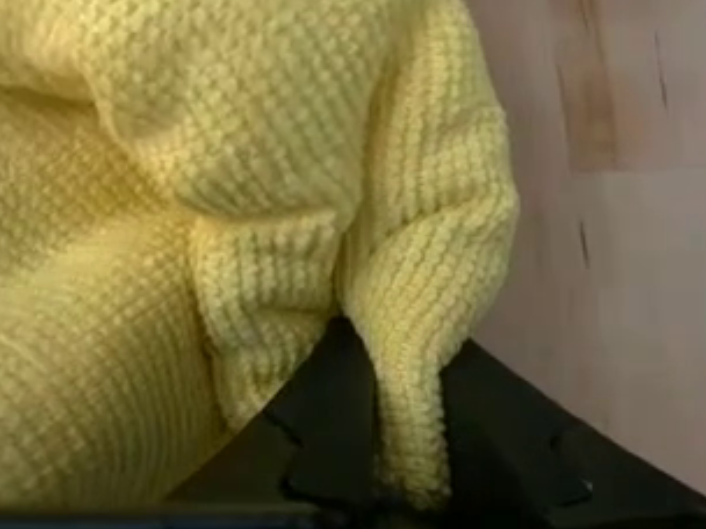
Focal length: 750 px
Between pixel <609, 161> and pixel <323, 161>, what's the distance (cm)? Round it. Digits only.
7
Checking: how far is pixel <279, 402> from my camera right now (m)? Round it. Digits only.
0.08
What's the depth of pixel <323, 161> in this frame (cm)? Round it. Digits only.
9
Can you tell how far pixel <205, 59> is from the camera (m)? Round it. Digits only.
0.09
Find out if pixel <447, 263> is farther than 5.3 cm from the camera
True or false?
true
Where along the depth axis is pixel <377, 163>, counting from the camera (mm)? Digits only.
96
